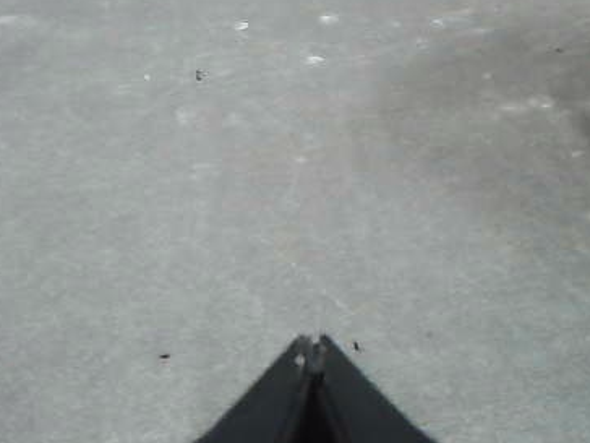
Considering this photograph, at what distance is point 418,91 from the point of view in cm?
43.7

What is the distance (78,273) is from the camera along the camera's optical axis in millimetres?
319

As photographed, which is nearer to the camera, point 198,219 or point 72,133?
point 198,219

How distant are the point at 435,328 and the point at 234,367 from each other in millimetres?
77

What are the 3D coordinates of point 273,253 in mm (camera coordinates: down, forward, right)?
(14, 322, -10)

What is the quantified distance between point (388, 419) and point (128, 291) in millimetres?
225

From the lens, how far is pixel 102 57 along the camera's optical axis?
50.3cm

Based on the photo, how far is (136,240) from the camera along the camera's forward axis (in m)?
0.34

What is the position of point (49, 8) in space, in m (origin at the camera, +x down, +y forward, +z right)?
(-0.169, 0.590, -0.195)

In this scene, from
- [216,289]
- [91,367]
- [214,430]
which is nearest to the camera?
[214,430]

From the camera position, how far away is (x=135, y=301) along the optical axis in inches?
11.92

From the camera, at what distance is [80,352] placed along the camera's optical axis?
0.924 feet

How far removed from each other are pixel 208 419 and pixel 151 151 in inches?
7.28

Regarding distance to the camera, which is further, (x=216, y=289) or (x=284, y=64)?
(x=284, y=64)

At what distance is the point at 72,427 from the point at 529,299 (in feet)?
0.58

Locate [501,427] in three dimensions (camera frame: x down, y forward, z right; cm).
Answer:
(6.8, 24.2, 6.8)

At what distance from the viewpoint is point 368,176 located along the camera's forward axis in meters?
0.37

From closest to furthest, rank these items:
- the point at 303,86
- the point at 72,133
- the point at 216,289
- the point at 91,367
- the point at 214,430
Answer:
the point at 214,430, the point at 91,367, the point at 216,289, the point at 72,133, the point at 303,86

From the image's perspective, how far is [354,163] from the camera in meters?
0.38

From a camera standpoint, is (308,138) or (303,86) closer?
(308,138)

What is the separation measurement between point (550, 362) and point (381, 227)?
0.324 feet

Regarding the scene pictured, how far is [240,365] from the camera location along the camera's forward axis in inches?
10.69

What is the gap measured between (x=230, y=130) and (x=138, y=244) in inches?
4.19
